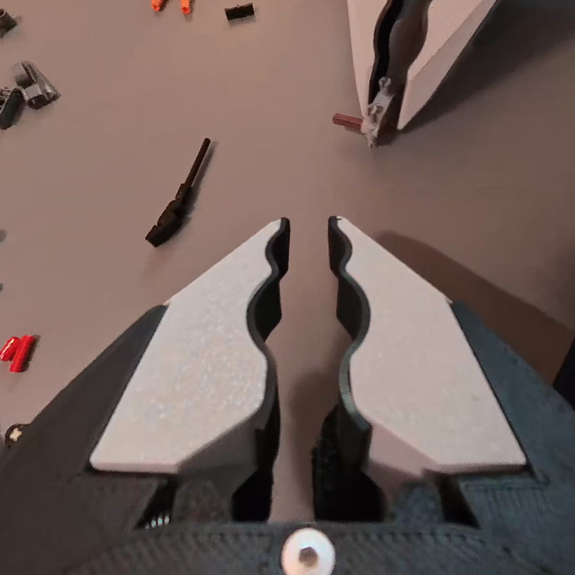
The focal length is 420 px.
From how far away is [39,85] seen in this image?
0.764 ft

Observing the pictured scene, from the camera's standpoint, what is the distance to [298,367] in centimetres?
17.3

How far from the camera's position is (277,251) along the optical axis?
12.0cm

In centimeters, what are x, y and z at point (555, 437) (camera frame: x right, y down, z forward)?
(4.2, 2.4, 6.6)

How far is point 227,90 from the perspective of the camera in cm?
21.9

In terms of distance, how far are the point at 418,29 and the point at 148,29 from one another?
15.2 centimetres

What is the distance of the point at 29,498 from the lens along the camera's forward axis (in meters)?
0.063

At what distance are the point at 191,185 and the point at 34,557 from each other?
167mm

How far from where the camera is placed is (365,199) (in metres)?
0.190

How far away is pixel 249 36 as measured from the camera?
8.96 inches

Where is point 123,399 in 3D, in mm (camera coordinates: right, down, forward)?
(-28, 19, 76)

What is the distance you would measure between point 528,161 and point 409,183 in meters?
0.055

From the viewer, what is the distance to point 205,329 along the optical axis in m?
0.089

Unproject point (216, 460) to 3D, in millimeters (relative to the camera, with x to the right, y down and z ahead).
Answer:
(-11, 27, 69)

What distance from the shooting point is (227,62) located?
22.4 cm
